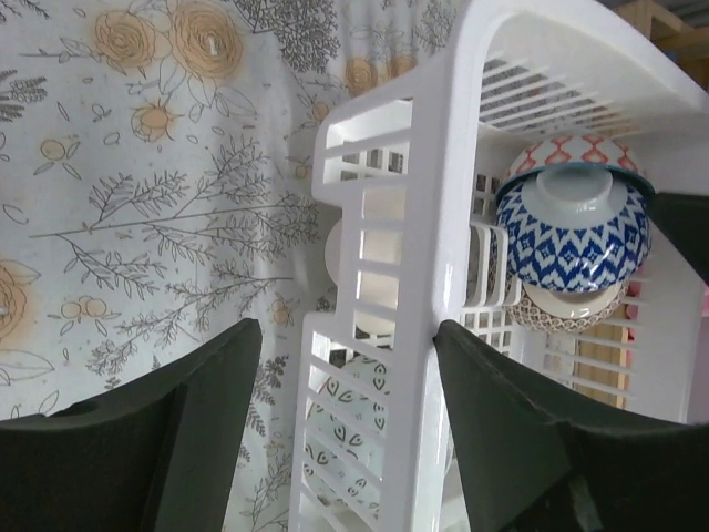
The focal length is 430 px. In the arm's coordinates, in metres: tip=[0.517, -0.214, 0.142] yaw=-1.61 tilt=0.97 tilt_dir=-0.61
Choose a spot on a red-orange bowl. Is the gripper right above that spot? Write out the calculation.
Red-orange bowl: pixel (571, 150)
Where the gripper would land: (211, 282)
Error right in the picture ≈ 0.226 m
Error up in the picture ≈ 0.087 m
Picture right, in the arm's axes = (cos(yaw), sin(yaw)) = (cos(-1.61), sin(-1.61)) = (-0.039, -0.999)
Picture up, in the arm's axes = (-sin(yaw), cos(yaw)) = (0.999, -0.039)
Move = error right × picture right + error up × picture up = 0.226 × (-0.039, -0.999) + 0.087 × (0.999, -0.039) = (0.078, -0.229) m
New position = tip + move = (0.517, -0.214) + (0.078, -0.229) = (0.595, -0.443) m
Length of the move = √(0.078² + (-0.229)²) = 0.242 m
Lined up (within 0.02 m)? 0.242 ≥ 0.02, so no
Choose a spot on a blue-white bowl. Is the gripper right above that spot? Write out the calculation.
Blue-white bowl: pixel (571, 238)
Where the gripper would land: (211, 282)
Error right in the picture ≈ 0.217 m
Error up in the picture ≈ 0.024 m
Picture right, in the arm's axes = (cos(yaw), sin(yaw)) = (cos(-1.61), sin(-1.61)) = (-0.039, -0.999)
Picture up, in the arm's axes = (-sin(yaw), cos(yaw)) = (0.999, -0.039)
Move = error right × picture right + error up × picture up = 0.217 × (-0.039, -0.999) + 0.024 × (0.999, -0.039) = (0.016, -0.218) m
New position = tip + move = (0.517, -0.214) + (0.016, -0.218) = (0.533, -0.432) m
Length of the move = √(0.016² + (-0.218)²) = 0.219 m
Lined up (within 0.02 m)? 0.219 ≥ 0.02, so no
